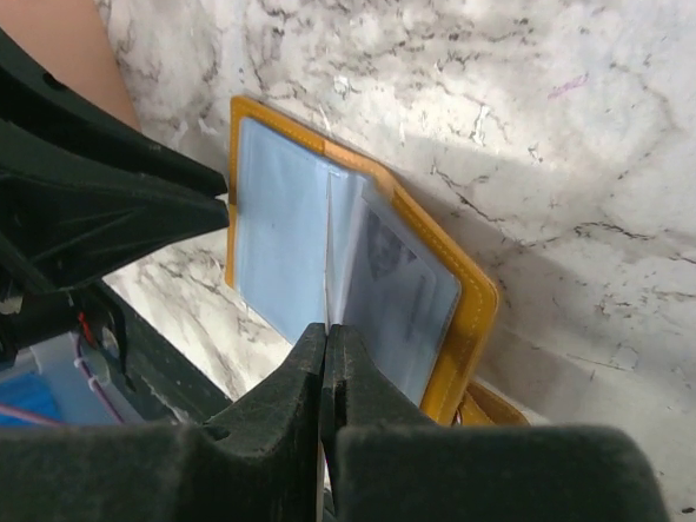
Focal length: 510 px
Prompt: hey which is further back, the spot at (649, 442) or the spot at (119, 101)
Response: the spot at (119, 101)

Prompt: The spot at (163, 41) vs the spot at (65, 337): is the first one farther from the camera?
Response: no

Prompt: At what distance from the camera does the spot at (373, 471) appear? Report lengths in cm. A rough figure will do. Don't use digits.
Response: three centimetres

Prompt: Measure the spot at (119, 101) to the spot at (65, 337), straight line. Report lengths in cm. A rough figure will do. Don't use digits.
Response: forty-one centimetres

